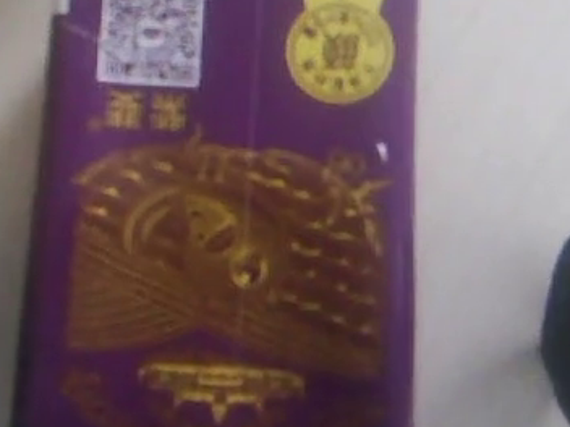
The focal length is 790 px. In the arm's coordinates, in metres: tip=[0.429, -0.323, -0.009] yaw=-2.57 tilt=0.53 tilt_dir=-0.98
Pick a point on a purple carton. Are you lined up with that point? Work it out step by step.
Purple carton: pixel (230, 238)
Going straight down, the gripper lands at: (246, 365)
Gap right in the image ≈ -0.002 m
Gap up in the image ≈ 0.017 m
Image right, in the arm's axes = (cos(yaw), sin(yaw)) = (cos(-2.57), sin(-2.57)) = (-0.841, -0.541)
Image up, in the arm's axes = (-sin(yaw), cos(yaw)) = (0.541, -0.841)
Move = gap right * image right + gap up * image up = -0.002 * (-0.841, -0.541) + 0.017 * (0.541, -0.841) = (0.011, -0.013) m
New position = tip + move = (0.429, -0.323) + (0.011, -0.013) = (0.440, -0.336) m
Length of the move = sqrt(0.011^2 + (-0.013)^2) = 0.017 m
Lined up (within 0.02 m)? 0.017 < 0.02, so yes
